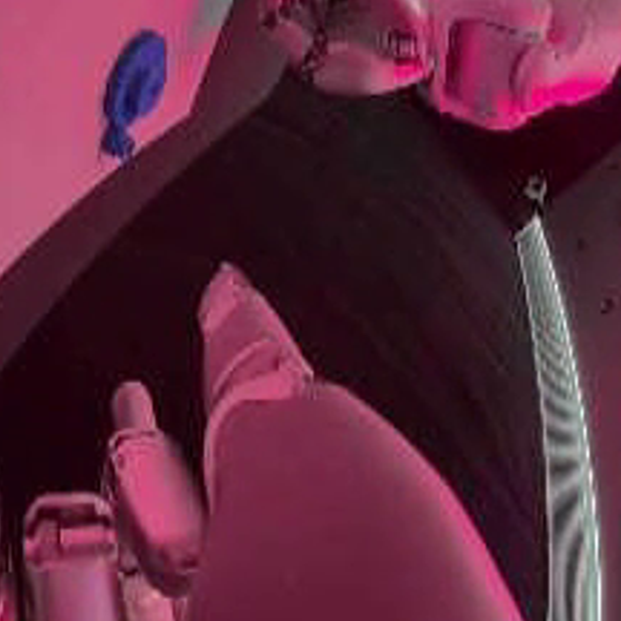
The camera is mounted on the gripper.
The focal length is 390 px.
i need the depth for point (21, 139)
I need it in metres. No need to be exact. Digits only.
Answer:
0.18
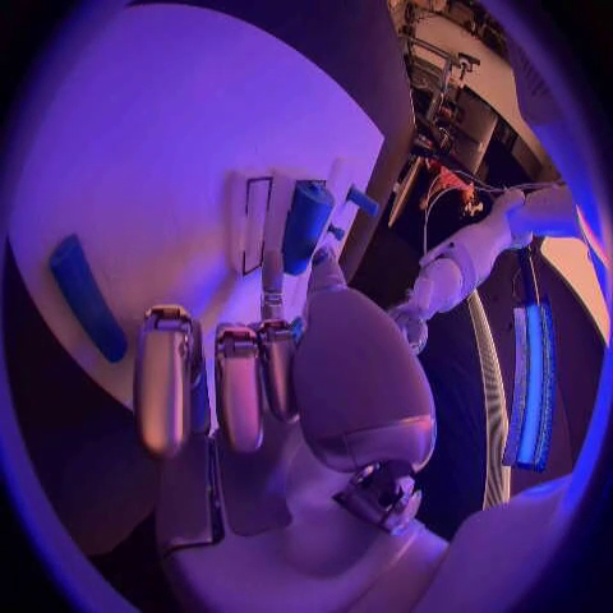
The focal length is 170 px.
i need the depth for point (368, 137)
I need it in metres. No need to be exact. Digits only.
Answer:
0.17
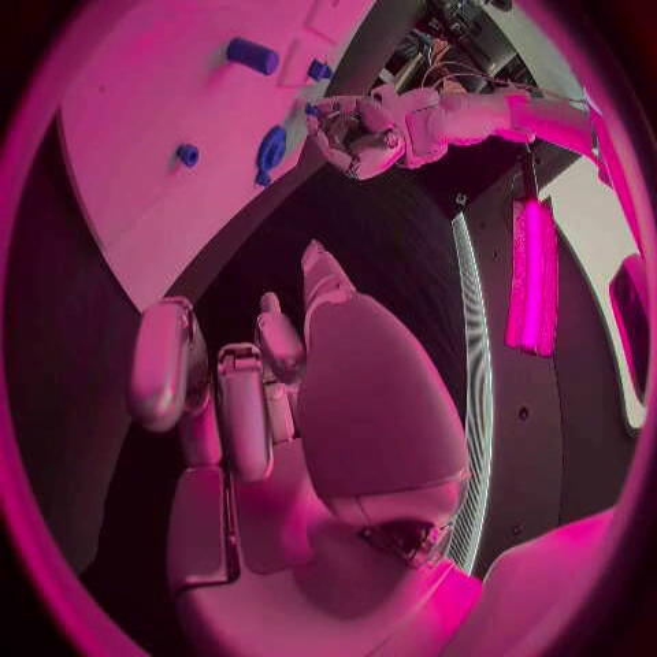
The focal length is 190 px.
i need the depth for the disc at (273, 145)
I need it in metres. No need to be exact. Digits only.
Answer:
0.21
